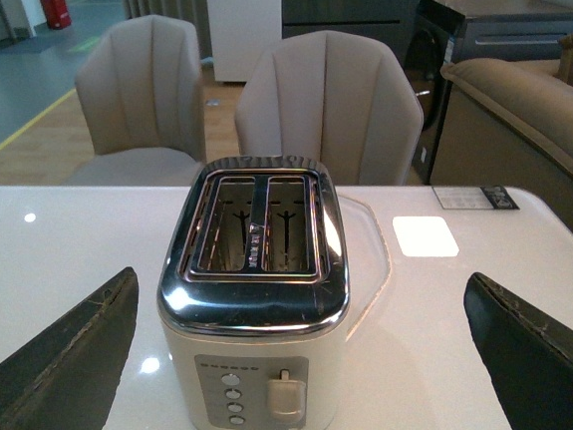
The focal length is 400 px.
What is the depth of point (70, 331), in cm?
7.5
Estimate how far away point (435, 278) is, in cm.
56.7
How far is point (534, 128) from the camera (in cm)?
122.2
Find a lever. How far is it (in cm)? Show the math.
Location: (287, 396)
Edge pixels: (267, 397), (305, 397)
Size in pixels = 305 − 267 = 38 px
Real size ≈ 3.0 cm
Distance = focal length × real size ÷ size in pixels = 400 × 3.0 ÷ 38 = 31.6 cm
